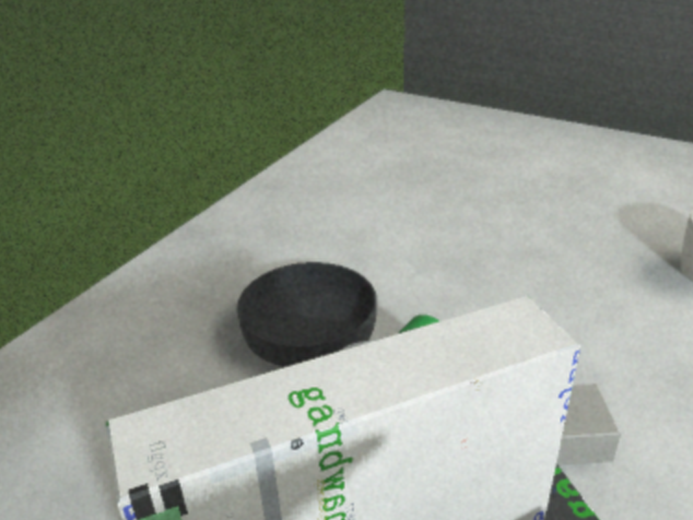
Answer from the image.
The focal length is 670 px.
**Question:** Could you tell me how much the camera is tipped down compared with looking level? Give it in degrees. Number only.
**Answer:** 33

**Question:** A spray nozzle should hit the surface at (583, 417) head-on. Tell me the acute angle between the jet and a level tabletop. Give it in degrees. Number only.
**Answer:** 90

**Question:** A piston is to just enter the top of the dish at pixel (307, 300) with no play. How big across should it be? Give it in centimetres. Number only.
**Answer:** 8.5

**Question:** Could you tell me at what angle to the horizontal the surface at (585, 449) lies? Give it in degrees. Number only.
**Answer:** 90

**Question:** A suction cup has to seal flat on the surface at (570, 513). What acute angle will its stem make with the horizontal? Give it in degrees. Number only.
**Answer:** 90

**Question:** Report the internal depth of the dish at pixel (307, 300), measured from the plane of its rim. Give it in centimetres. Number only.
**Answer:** 1.5

